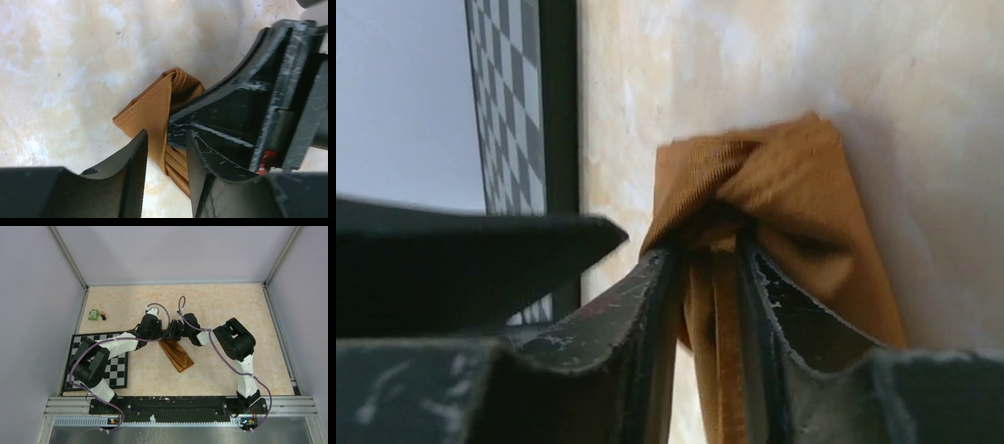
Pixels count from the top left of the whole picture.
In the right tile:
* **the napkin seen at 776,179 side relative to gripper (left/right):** right
